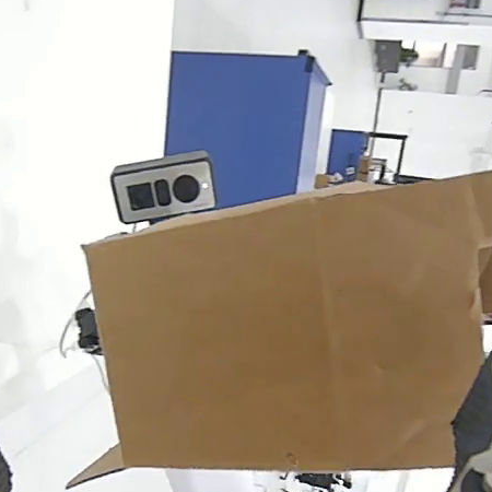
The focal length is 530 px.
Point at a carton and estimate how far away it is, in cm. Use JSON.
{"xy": [293, 331], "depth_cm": 15.0}
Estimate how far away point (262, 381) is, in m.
0.156
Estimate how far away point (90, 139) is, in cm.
55.1
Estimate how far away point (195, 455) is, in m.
0.167
